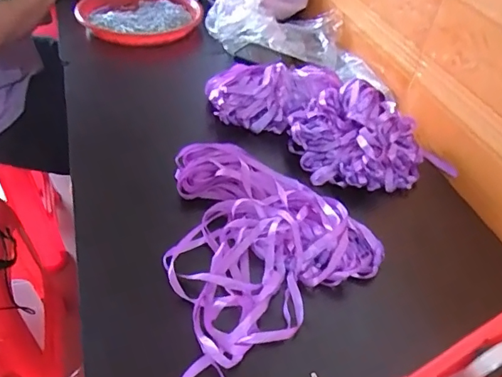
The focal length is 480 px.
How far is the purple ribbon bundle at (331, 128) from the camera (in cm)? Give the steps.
Endpoints: (206, 86), (456, 176)
Real span ≈ 38.0 cm
Span in pixels = √((456 − 206)² + (176 − 86)²) = 266 px
Depth = focal length × real span / span in pixels = 480 × 38.0 / 266 = 68.6 cm
